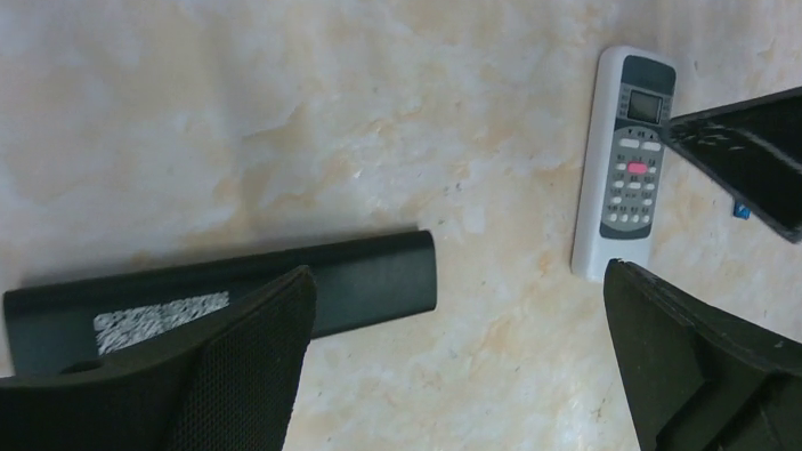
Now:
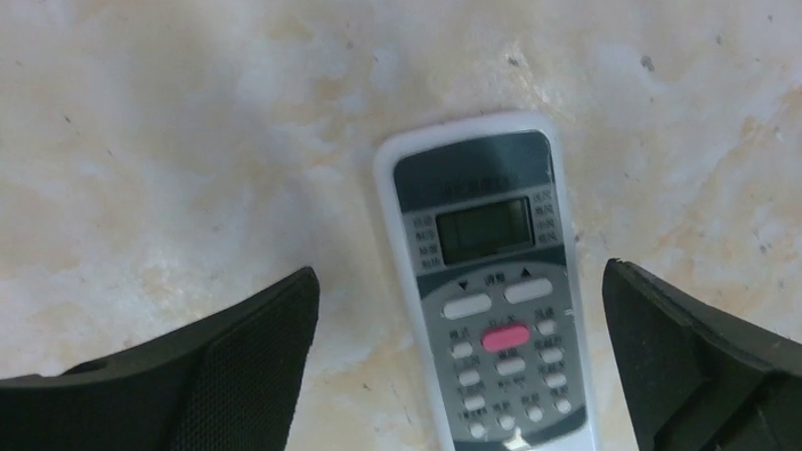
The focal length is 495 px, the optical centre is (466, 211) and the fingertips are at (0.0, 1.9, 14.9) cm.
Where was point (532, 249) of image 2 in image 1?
[657, 125]
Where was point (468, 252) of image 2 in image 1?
[636, 115]
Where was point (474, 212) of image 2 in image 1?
[644, 96]
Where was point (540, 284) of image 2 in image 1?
[655, 145]
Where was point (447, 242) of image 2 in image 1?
[631, 105]
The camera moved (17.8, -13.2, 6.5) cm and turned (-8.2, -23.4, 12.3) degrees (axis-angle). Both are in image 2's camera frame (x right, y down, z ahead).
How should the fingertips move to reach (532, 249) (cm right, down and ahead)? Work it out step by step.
Match in image 1: (657, 125)
Lens distortion: small
Without the rotation = (657, 125) rotated by (8.2, 23.4, -12.3) degrees = (926, -70)
Shift in x = 926 - 532 = 394 px
Pixels from centre = 926 - 466 = 460 px
Depth = (focal length · move right - pixels from centre · move ahead) / shift = (495 · 17.8 - 460 · 6.5) / 394 = (8811 - 2990) / 394 = 5821 / 394 = 14.8 cm
Right of the camera = (x - centre x) · depth / focal length = (532 - 466) · 14.8 / 495 = 2.0 cm
Down from the camera = (y - centre y) · depth / focal length = (249 - 211) · 14.8 / 495 = 1.1 cm
From the fingertips = (right, down, depth) - fingertips = (2.0, 1.1, 14.8) - (0.0, 1.9, 14.9) = (2.0, -0.8, -0.1) cm
Between the fingers? maybe
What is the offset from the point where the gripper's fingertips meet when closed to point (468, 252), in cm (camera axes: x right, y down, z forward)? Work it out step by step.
Match in image 1: (636, 115)
Lens distortion: small
Without the rotation = (636, 115) rotated by (8.2, 23.4, -12.3) degrees = (888, -72)
Shift in x = 888 - 468 = 420 px
Pixels from centre = 888 - 466 = 422 px
Depth = (focal length · move right - pixels from centre · move ahead) / shift = (495 · 17.8 - 422 · 6.5) / 420 = (8811 - 2743) / 420 = 6068 / 420 = 14.4 cm
Right of the camera = (x - centre x) · depth / focal length = (468 - 466) · 14.4 / 495 = 0.1 cm
Down from the camera = (y - centre y) · depth / focal length = (252 - 211) · 14.4 / 495 = 1.2 cm
From the fingertips = (right, down, depth) - fingertips = (0.1, 1.2, 14.4) - (0.0, 1.9, 14.9) = (0.1, -0.7, -0.5) cm
Between the fingers? yes
